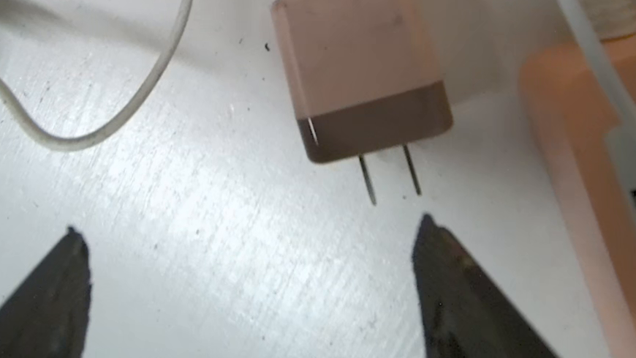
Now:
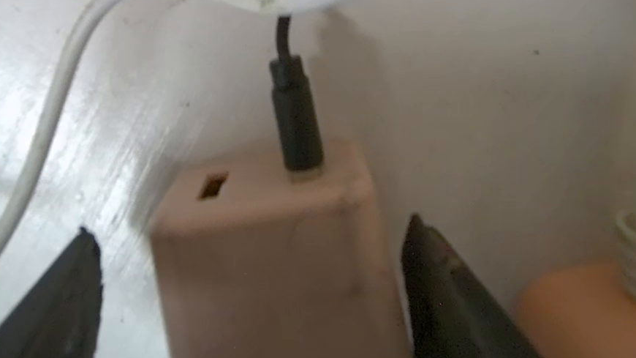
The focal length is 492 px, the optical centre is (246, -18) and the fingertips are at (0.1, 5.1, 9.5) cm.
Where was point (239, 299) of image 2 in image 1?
[327, 35]
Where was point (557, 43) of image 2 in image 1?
out of view
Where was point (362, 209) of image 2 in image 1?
out of view
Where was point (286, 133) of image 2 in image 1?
out of view
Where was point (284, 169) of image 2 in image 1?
out of view
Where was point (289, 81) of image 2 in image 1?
out of view
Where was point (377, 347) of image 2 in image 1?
[413, 51]
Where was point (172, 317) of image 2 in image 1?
[287, 52]
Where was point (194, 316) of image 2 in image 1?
[301, 49]
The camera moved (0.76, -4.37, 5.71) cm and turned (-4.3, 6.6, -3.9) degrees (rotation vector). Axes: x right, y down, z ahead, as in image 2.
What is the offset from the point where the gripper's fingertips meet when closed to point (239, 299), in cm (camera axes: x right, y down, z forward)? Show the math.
Same point in image 1: (327, 35)
Lens distortion: small
Without the rotation = (327, 35) rotated by (4.3, -6.6, 3.9) degrees = (267, 1)
Parallax in y = 1 - 299 = -298 px
Pixels from centre = 1 - (-18) = 19 px
Depth = (focal length * move down - pixels from centre * move ahead) / parallax = (492 * (-4.37) - 19 * 5.71) / (-298) = (-2150.04 - 108.49) / (-298) = -2258.53 / (-298) = 7.6 cm
Right of the camera ~ -0.1 cm
Down from the camera ~ 4.6 cm
Offset = (right, down, depth) - fingertips = (-0.1, 4.6, 7.6) - (0.1, 5.1, 9.5) = (-0.2, -0.5, -1.9) cm
Is that point where the fingertips would close? maybe
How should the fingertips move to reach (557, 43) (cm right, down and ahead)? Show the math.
Same point in image 1: out of view, so can't triangulate
Depth by eye ~ 10.1 cm
Right of the camera = (x - centre x) * depth / focal length = (557 - 246) * 10.1 / 492 = 6.4 cm
Down from the camera = (y - centre y) * depth / focal length = (43 - (-18)) * 10.1 / 492 = 1.3 cm
Offset = (right, down, depth) - fingertips = (6.4, 1.3, 10.1) - (0.1, 5.1, 9.5) = (6.3, -3.8, 0.6) cm
Is that point where the fingertips would close? no
